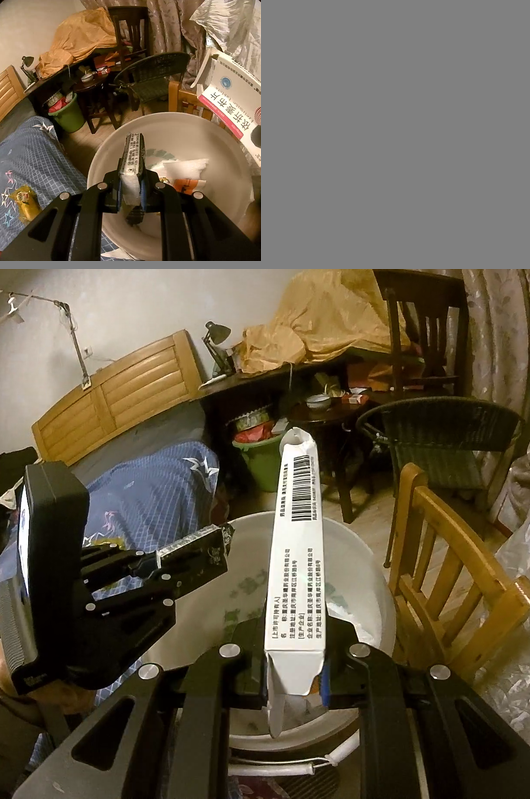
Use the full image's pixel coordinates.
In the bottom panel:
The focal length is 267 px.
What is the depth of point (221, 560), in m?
0.23
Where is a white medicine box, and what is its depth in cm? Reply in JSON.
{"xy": [295, 548], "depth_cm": 10.6}
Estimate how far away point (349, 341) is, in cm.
90.6
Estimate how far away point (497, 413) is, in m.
0.40
